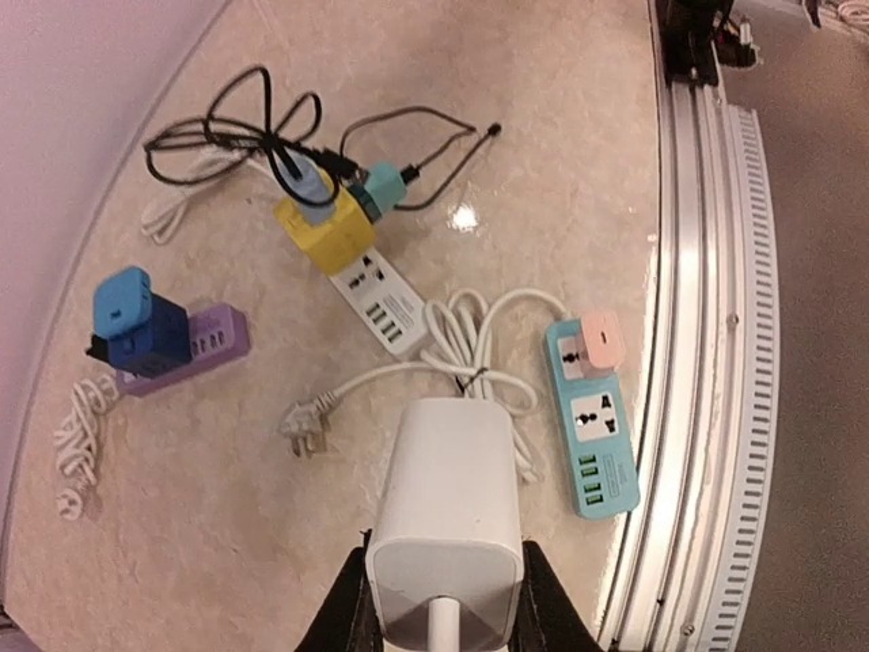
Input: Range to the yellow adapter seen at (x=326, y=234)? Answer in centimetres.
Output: about 37.1 cm
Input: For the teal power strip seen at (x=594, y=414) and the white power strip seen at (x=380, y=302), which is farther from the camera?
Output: the white power strip
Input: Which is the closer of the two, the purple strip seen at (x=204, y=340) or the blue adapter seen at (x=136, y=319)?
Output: the blue adapter
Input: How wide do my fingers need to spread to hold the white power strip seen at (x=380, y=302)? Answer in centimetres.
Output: about 4.8 cm
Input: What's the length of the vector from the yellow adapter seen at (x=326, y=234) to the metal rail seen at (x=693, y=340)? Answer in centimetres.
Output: about 32.6 cm
